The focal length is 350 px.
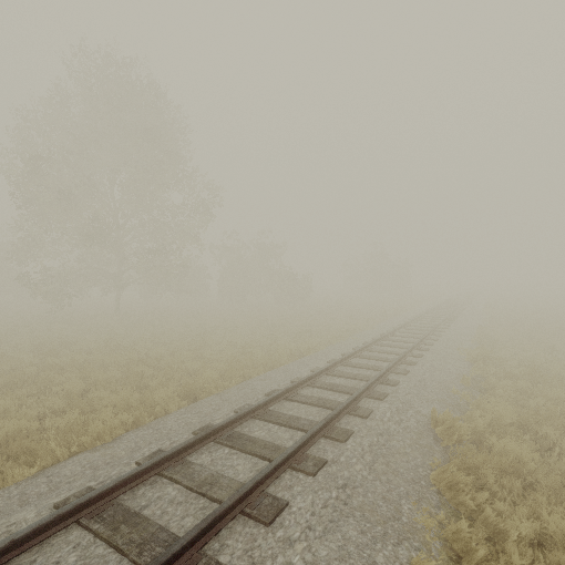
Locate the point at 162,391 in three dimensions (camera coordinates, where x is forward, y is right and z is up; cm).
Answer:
(879, -304, -276)

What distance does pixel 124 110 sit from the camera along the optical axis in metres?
21.5

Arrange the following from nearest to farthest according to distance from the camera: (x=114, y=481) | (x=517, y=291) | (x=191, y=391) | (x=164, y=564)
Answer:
(x=164, y=564) < (x=114, y=481) < (x=191, y=391) < (x=517, y=291)

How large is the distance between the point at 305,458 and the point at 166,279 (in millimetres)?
23402

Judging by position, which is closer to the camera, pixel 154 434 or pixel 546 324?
pixel 154 434

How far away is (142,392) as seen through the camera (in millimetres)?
9159

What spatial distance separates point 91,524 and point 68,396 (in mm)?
6638

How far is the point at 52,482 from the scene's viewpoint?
5202mm

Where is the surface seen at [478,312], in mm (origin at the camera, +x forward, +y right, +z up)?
(27940, 15017, -2398)

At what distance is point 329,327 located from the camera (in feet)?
68.4

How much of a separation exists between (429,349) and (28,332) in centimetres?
1921

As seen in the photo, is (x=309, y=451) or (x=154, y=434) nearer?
(x=309, y=451)

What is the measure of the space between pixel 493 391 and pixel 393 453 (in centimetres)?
544

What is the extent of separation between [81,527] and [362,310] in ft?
90.0

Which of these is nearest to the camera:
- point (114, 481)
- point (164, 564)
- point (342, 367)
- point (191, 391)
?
point (164, 564)

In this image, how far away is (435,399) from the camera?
9.00 m

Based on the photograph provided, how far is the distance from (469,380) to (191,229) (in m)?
20.5

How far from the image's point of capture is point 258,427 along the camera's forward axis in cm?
689

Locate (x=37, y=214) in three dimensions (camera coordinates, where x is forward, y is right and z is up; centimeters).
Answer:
(2189, -1557, 428)

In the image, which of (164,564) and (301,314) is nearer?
(164,564)

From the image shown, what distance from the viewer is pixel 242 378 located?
11.1 metres

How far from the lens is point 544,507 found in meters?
5.00
